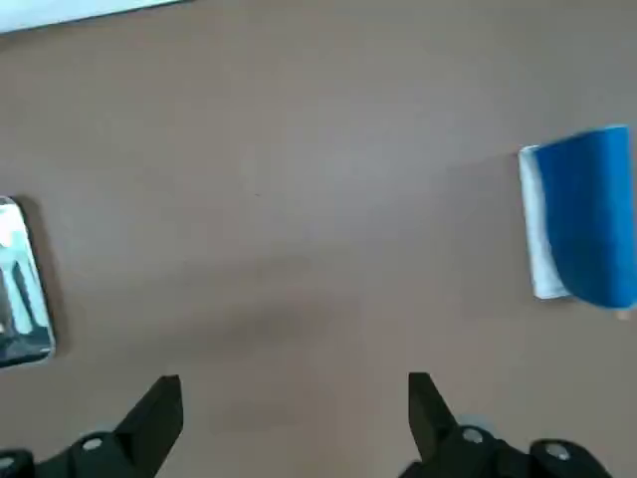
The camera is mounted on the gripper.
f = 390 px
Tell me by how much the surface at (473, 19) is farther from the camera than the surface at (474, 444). Depth difference is 48.1 cm.
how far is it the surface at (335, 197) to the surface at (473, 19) 33.6 cm
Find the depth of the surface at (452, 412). Somewhere near 62.6 cm.
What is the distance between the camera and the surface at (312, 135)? About 58.6 cm.
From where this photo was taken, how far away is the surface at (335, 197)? Roughly 59.4 cm.
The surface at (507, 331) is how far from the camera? The camera is 61.4 cm from the surface at (507, 331).
